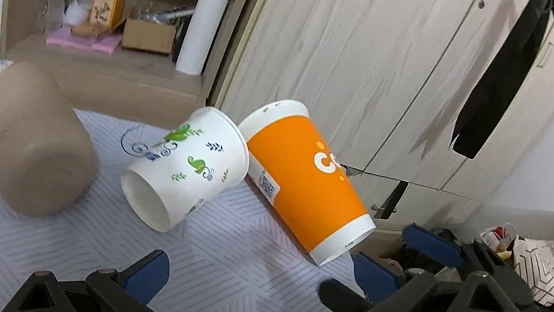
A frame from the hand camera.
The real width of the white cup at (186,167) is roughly 5.5 centimetres.
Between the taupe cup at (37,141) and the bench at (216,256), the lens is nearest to the taupe cup.
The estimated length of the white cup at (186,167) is 9.9 centimetres.
